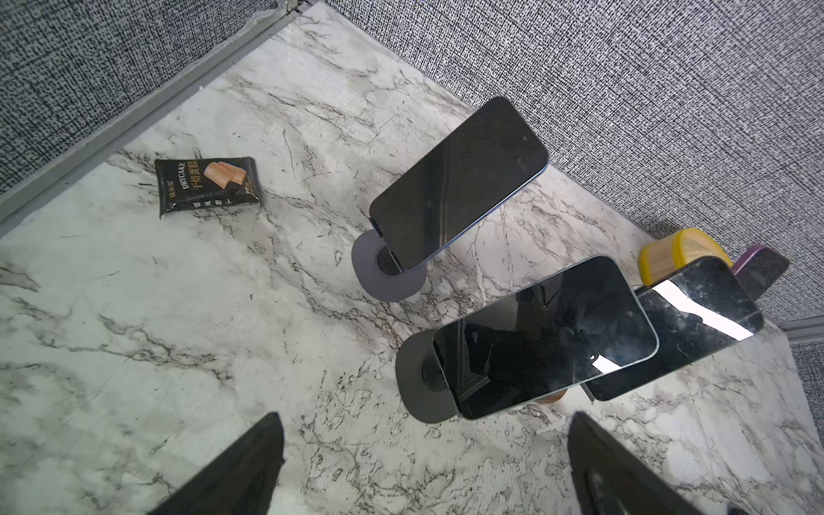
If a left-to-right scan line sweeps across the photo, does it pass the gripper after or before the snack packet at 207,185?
after
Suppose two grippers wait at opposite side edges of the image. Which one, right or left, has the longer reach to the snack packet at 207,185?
right
